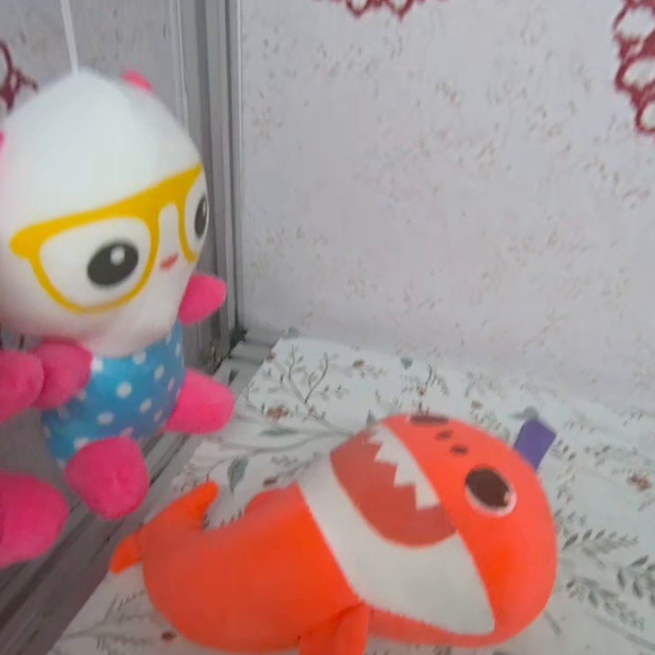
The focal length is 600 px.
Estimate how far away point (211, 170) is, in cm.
47.0
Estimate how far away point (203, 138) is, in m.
0.46
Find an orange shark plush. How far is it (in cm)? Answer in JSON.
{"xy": [406, 544], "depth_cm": 24.3}
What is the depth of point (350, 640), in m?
0.24
